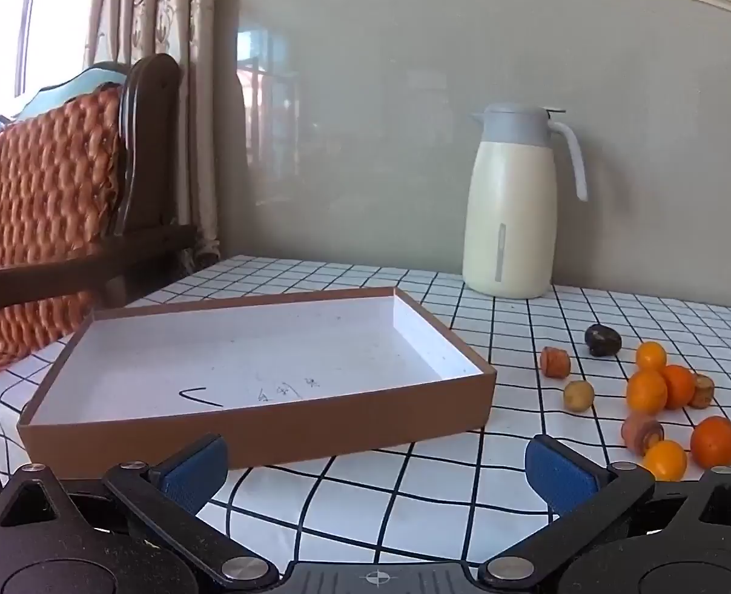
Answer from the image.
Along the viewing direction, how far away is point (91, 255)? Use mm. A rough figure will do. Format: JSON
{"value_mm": 562}
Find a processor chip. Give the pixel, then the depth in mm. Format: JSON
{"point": null, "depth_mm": null}
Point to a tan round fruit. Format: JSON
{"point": [579, 395]}
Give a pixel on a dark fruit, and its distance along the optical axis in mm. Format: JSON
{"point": [603, 339], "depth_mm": 424}
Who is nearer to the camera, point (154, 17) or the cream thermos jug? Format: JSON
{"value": "cream thermos jug"}
